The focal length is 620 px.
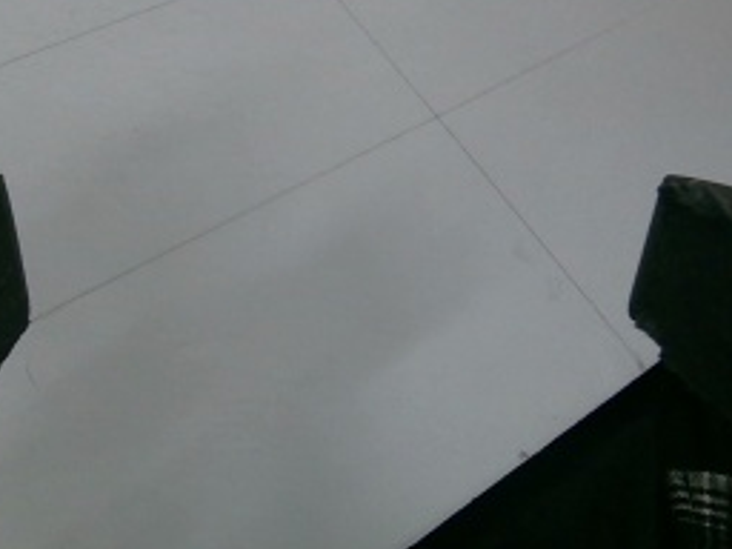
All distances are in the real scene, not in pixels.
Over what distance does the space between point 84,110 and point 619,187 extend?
0.621ft

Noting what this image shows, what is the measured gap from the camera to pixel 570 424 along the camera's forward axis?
0.632ft

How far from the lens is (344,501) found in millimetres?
170

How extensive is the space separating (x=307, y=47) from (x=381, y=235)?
0.268 feet

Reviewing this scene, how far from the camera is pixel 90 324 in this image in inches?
6.84

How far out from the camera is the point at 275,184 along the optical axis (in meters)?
0.20

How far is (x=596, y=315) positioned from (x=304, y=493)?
0.355 ft

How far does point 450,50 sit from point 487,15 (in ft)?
0.09

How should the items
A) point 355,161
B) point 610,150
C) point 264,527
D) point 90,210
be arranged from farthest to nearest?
point 610,150, point 355,161, point 90,210, point 264,527

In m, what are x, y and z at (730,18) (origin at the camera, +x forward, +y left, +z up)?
(0.277, -0.152, 0.108)

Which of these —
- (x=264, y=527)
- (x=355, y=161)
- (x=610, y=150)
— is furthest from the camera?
(x=610, y=150)

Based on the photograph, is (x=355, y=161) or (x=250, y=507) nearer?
(x=250, y=507)

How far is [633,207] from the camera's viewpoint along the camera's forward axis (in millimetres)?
229

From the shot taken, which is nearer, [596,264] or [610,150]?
[596,264]

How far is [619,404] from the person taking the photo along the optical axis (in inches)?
7.85

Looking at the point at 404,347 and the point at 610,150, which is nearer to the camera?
the point at 404,347

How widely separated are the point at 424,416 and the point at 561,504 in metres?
0.04

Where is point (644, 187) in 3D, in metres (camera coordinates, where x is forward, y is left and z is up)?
(0.233, -0.098, 0.031)

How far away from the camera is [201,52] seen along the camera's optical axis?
220mm

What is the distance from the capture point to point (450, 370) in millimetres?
191

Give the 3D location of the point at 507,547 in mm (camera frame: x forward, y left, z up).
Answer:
(175, -38, -74)

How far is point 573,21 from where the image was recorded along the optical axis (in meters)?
0.26

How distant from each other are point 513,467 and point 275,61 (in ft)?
0.52
